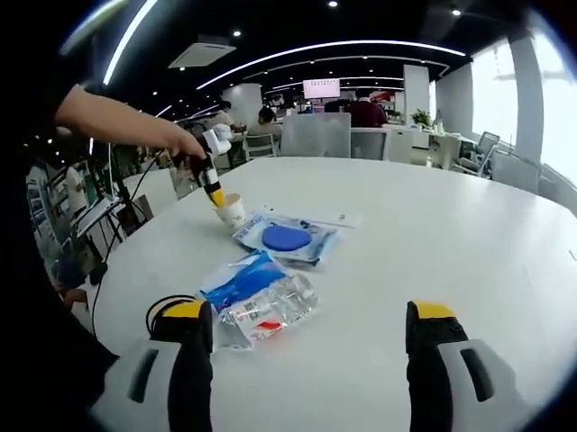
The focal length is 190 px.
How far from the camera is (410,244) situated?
366 millimetres

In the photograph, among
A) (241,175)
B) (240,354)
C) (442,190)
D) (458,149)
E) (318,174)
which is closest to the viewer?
(240,354)

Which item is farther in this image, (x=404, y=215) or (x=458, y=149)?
(x=458, y=149)

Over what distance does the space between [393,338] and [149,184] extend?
235.7 cm

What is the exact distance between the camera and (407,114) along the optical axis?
4.107 m

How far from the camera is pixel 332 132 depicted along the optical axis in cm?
110.0

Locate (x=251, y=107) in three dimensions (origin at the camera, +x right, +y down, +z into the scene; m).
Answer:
(-1.527, -3.267, 4.654)

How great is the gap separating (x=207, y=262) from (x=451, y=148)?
362.4 cm

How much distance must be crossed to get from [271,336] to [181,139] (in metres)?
0.388

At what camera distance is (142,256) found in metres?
0.403

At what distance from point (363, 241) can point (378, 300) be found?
0.150 m

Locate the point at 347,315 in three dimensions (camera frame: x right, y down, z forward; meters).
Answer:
(0.064, 0.140, 0.252)

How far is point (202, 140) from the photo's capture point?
33.3cm

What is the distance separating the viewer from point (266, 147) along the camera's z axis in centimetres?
277.8

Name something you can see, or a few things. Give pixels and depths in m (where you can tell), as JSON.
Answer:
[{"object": "blue-and-clear packet", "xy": [259, 296]}, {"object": "white power strip", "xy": [321, 217], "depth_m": 0.493}, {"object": "blue disc", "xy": [287, 239], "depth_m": 0.399}, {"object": "round white table", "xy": [433, 243], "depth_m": 0.356}, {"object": "black cable coil", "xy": [165, 306]}]

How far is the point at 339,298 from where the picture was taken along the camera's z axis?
11.08 inches

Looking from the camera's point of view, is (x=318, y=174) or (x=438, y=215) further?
(x=318, y=174)

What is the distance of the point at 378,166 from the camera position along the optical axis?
828 mm
